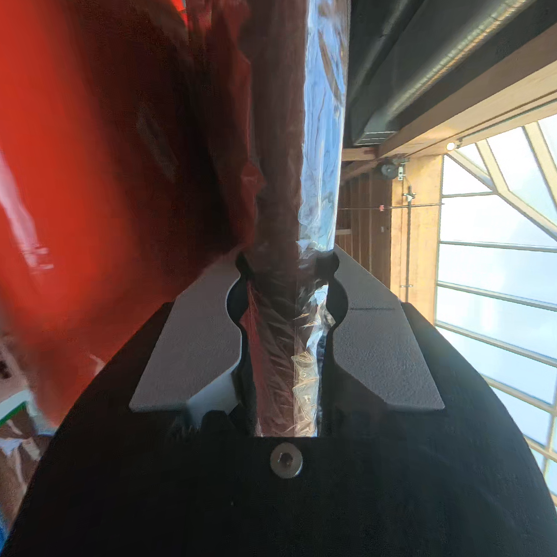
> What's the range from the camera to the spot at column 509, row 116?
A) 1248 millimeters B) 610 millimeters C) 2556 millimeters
C
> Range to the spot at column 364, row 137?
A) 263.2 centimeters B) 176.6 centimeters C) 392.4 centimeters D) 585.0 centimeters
C
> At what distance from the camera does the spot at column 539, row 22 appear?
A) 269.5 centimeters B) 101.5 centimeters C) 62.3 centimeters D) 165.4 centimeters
D
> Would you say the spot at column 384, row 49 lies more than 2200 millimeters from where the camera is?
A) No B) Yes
B
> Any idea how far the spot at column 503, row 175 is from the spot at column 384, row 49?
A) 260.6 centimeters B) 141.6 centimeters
A
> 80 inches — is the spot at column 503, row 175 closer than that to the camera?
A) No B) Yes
A
